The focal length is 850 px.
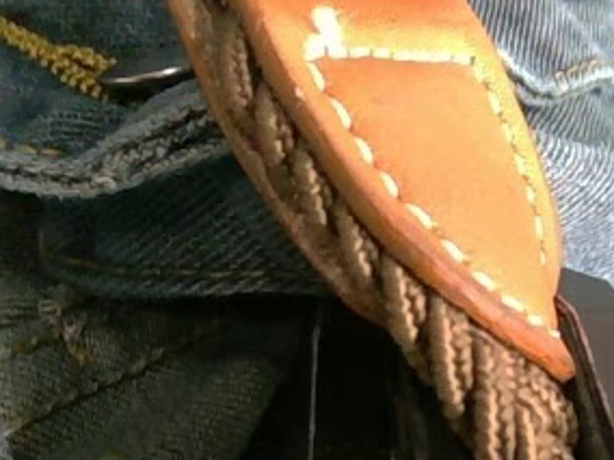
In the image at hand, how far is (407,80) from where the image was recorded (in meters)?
0.073

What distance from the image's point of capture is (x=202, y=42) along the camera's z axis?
0.068m

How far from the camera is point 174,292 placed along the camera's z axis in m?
0.095

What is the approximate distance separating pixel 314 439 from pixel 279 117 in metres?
0.025

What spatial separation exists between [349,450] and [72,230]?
0.048 metres

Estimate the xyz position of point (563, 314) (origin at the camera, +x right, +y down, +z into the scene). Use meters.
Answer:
(0.023, 0.008, 0.075)

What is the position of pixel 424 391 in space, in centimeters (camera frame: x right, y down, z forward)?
(1.0, 1.3, 6.8)

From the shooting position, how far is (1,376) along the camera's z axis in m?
0.091

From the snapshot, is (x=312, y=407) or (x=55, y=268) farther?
(x=55, y=268)

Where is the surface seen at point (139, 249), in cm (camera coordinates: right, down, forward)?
(-1.8, 0.2, 9.5)

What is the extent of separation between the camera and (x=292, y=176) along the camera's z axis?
0.217 feet

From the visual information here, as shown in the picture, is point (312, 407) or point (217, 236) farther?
point (217, 236)

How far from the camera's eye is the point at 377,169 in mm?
65

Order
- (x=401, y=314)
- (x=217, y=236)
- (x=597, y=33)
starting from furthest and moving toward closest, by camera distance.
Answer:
(x=597, y=33)
(x=217, y=236)
(x=401, y=314)

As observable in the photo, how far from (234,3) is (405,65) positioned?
0.61 inches

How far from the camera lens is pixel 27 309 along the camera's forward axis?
0.095 metres

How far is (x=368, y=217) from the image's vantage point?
0.210 ft

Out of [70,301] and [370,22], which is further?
[70,301]

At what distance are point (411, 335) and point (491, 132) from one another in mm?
23

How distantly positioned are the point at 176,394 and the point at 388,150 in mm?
42

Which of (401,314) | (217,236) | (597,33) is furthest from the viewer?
(597,33)

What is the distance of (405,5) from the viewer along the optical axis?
0.255ft
